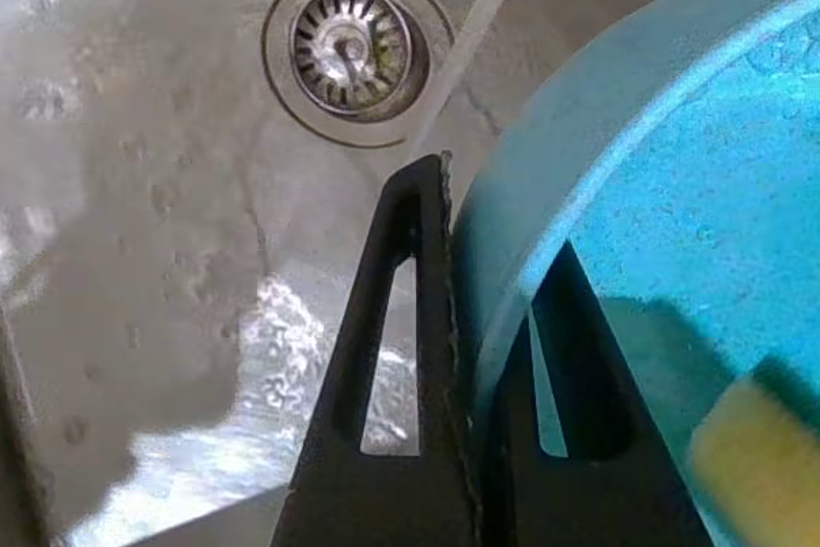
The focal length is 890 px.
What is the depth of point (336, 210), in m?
0.490
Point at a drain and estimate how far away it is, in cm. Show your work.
Location: (356, 25)
Edge pixels: (271, 12), (423, 84)
Size in the image = √((423 - 271)² + (84 - 12)²) = 168 px
Actual size ≈ 9.7 cm
Distance = focal length × actual size / size in the image = 890 × 9.7 / 168 = 51.4 cm
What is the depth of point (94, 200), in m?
0.459
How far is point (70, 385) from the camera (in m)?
0.434
